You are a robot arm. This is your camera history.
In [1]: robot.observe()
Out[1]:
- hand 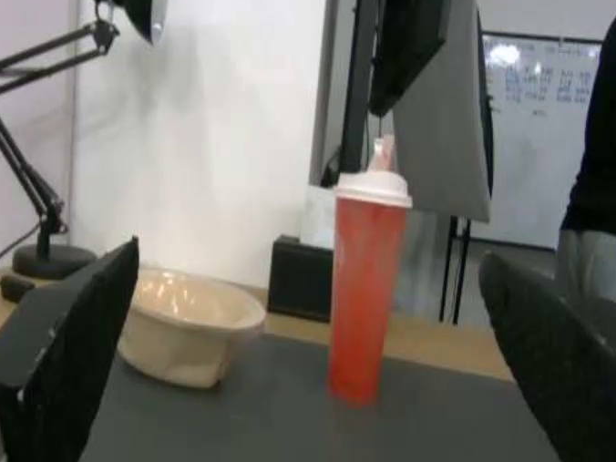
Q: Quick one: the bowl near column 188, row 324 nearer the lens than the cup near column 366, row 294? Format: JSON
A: {"estimate": true}
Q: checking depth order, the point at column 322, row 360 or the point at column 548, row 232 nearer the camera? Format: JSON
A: {"estimate": "point at column 322, row 360"}
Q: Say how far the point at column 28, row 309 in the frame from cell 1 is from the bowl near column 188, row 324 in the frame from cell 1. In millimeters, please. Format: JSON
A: {"estimate_mm": 331}
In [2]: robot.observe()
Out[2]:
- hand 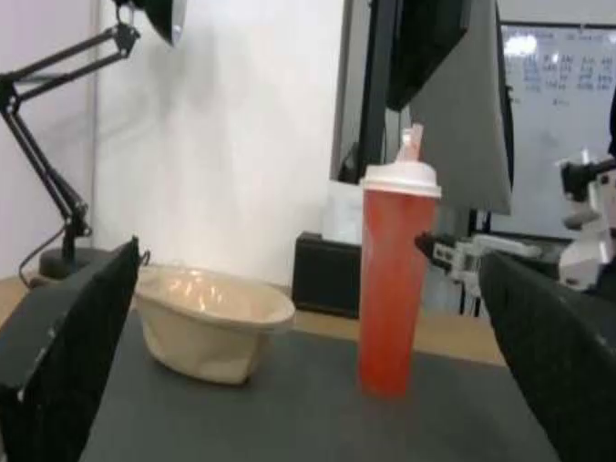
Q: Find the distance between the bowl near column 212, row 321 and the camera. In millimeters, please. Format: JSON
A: {"estimate_mm": 417}
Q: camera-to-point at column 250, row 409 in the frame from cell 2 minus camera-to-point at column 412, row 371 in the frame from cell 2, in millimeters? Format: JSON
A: {"estimate_mm": -147}
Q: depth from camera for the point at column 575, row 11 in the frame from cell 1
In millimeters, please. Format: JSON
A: {"estimate_mm": 2768}
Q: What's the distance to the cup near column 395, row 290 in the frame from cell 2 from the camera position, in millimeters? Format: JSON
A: {"estimate_mm": 475}
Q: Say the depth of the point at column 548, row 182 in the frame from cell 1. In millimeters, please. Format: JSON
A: {"estimate_mm": 2720}
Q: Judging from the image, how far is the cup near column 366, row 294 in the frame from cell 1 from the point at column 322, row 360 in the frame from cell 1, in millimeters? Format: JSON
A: {"estimate_mm": 151}
